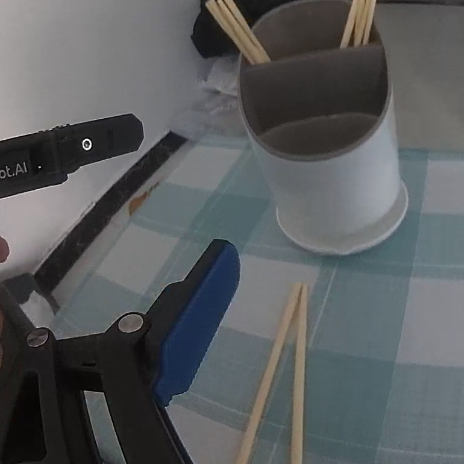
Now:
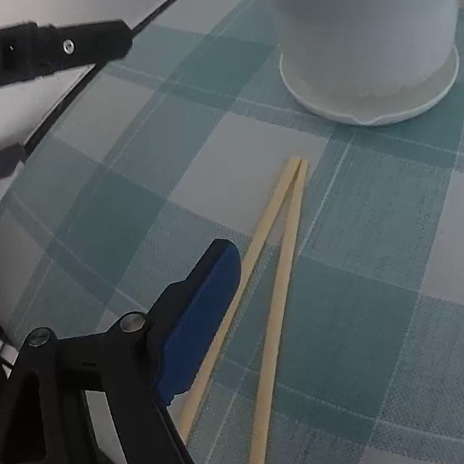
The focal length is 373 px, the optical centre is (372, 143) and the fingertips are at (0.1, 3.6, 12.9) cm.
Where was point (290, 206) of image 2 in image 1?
[298, 316]
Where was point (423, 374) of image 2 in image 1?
[407, 414]
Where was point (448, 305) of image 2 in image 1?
[418, 367]
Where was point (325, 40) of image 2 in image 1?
[309, 203]
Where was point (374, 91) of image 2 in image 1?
[348, 231]
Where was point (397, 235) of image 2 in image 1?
[377, 325]
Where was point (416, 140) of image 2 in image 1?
[382, 260]
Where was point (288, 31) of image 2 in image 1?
[282, 197]
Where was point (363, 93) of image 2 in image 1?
[340, 233]
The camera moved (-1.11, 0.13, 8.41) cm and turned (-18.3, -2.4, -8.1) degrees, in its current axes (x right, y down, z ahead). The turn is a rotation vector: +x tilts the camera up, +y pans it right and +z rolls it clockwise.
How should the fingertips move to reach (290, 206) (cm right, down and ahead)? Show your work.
In image 1: (298, 316)
Lens distortion: too large to triangulate
Estimated depth ≈ 18.5 cm
Right of the camera ≈ -4.2 cm
Down from the camera ≈ 3.2 cm
Offset = (right, down, depth) − fingertips = (-4.2, 3.2, 18.5) − (0.1, 3.6, 12.9) = (-4.3, -0.4, 5.6) cm
Between the fingers? no
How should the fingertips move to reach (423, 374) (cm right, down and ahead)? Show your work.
In image 1: (407, 414)
Lens distortion: too large to triangulate
Estimated depth ≈ 13.3 cm
Right of the camera ≈ 2.2 cm
Down from the camera ≈ 9.7 cm
Offset = (right, down, depth) − fingertips = (2.2, 9.7, 13.3) − (0.1, 3.6, 12.9) = (2.1, 6.1, 0.4) cm
Between the fingers? no
